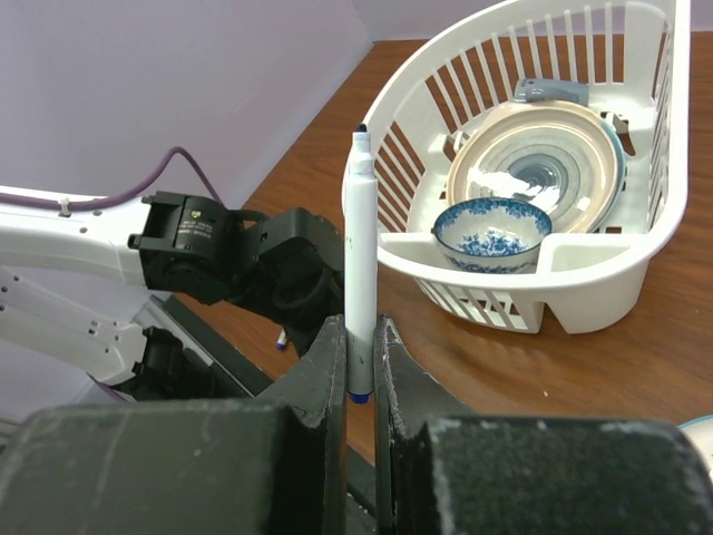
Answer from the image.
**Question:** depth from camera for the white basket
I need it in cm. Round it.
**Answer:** 31 centimetres

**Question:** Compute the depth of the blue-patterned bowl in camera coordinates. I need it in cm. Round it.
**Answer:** 51 centimetres

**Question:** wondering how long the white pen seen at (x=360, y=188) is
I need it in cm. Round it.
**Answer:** 8 centimetres

